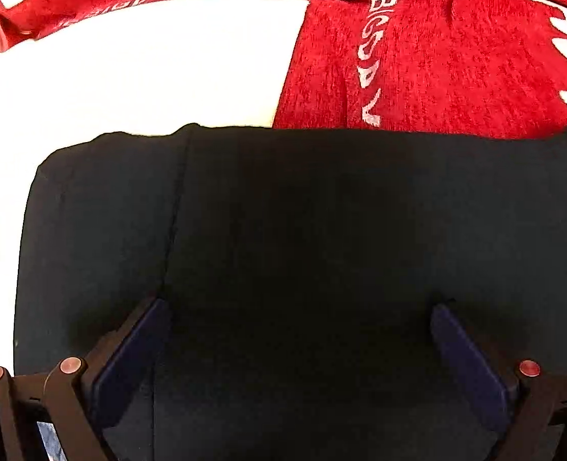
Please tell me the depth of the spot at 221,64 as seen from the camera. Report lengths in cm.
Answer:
19.7 cm
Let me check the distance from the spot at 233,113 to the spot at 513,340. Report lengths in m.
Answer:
0.190 m
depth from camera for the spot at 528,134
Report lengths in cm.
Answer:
14.6 cm
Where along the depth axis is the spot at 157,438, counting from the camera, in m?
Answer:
0.098 m
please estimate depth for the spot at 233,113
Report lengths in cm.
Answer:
18.2 cm
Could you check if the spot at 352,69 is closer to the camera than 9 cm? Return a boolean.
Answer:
false
